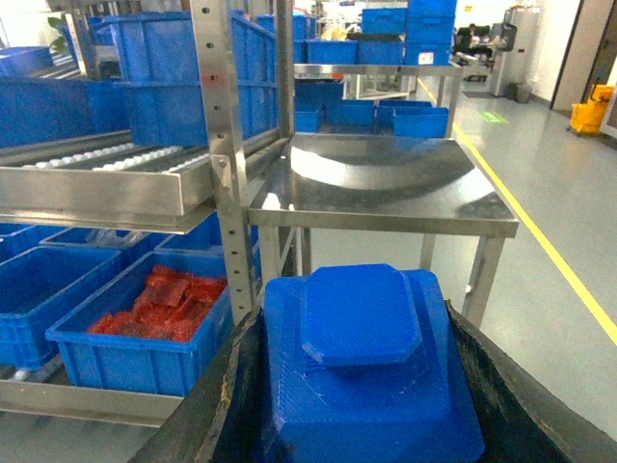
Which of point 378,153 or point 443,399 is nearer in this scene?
point 443,399

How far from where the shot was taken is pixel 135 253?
1367 millimetres

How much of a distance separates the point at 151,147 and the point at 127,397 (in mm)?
697

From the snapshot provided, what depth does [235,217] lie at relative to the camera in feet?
2.554

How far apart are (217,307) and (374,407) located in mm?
962

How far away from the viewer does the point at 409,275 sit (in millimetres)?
92

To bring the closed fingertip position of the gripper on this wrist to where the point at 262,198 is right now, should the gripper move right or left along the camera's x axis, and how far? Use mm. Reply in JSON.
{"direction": "left", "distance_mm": 131}

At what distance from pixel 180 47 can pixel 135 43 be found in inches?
4.95

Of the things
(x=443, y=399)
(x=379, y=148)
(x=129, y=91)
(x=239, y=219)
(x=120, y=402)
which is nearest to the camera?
(x=443, y=399)

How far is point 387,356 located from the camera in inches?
2.66

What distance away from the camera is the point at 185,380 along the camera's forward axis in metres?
0.877

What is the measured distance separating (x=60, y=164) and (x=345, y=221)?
642 millimetres

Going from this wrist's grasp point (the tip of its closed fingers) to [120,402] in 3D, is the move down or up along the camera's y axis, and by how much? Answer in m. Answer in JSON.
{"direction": "down", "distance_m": 0.357}

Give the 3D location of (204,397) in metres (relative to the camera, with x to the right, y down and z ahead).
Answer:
(-0.019, 0.026, 0.064)

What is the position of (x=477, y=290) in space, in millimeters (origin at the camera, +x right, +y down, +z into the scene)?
(353, 112, 861)

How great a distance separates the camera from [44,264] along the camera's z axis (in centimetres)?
134.8

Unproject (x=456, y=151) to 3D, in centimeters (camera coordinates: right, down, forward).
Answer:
(41.5, -26.6, 116.9)

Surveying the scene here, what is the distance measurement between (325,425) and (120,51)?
1.186 metres

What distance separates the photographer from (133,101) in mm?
1060

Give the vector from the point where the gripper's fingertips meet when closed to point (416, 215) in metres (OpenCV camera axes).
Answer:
(0.191, -0.073, 0.686)

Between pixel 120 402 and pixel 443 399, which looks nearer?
pixel 443 399

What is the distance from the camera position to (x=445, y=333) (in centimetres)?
8.1

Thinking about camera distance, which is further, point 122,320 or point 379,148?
point 379,148

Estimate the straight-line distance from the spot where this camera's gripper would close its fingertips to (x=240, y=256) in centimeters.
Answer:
74.8

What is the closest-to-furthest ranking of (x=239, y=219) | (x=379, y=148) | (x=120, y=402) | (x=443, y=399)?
(x=443, y=399) → (x=239, y=219) → (x=120, y=402) → (x=379, y=148)

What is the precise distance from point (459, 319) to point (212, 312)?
0.936 metres

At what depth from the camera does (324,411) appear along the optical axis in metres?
0.069
